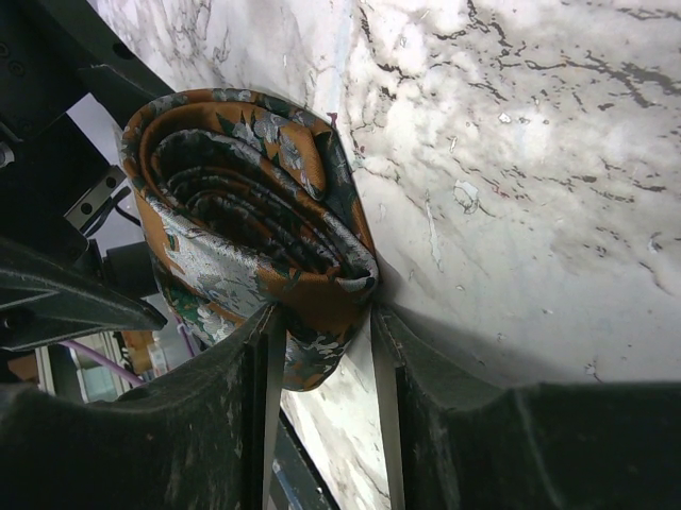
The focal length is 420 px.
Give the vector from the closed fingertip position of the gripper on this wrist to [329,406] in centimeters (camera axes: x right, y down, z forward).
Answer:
(-0.2, 5.7, 6.6)

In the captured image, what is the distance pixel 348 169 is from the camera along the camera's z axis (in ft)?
0.48

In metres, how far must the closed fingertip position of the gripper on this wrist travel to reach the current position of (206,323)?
0.05

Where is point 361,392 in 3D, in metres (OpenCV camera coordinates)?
(0.008, 0.059, 0.182)

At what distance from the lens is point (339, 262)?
149 mm

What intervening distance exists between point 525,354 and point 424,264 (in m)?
0.04

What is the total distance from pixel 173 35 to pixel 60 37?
0.356 ft

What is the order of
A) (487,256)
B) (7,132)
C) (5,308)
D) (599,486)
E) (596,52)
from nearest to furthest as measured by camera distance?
1. (599,486)
2. (596,52)
3. (487,256)
4. (5,308)
5. (7,132)

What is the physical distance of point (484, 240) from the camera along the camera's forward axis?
0.342ft

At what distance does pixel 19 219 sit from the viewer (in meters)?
0.18

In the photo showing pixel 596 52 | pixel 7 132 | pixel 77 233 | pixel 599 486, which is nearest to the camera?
pixel 599 486

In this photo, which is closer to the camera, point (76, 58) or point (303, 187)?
point (303, 187)

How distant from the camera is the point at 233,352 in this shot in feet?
0.31

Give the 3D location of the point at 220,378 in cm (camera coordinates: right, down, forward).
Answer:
(-2.4, 2.3, 8.0)

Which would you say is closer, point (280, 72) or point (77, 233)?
point (280, 72)

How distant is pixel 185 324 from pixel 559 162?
14.7cm

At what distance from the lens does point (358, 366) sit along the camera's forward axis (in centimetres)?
17.8

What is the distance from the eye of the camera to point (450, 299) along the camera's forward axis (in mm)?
120

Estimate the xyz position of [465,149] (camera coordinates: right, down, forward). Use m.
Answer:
(0.030, -0.027, 0.102)

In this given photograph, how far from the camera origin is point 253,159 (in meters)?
0.16

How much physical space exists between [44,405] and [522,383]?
0.10m

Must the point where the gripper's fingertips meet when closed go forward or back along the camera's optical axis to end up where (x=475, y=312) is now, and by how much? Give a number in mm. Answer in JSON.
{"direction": "back", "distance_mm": 36}

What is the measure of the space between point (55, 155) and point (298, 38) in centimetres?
14.0

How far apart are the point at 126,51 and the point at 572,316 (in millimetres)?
211

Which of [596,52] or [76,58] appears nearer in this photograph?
[596,52]

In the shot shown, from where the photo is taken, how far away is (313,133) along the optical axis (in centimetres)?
14.9

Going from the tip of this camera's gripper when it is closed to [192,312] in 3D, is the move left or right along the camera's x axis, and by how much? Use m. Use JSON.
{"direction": "left", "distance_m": 0.053}
